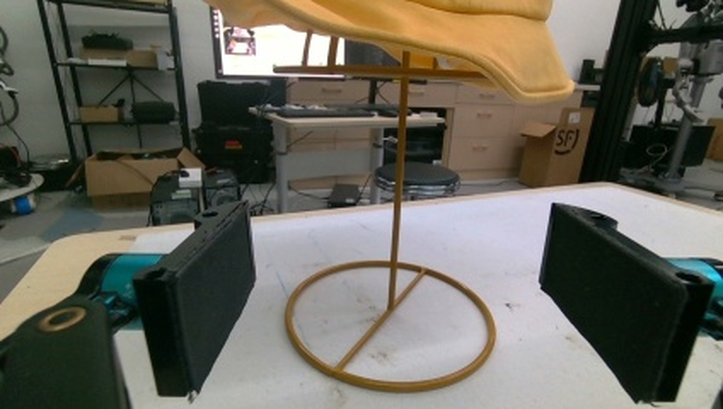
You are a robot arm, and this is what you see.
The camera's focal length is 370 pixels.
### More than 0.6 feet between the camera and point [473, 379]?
yes

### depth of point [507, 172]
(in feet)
Around 10.8 feet.

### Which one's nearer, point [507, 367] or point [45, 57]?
That would be point [507, 367].

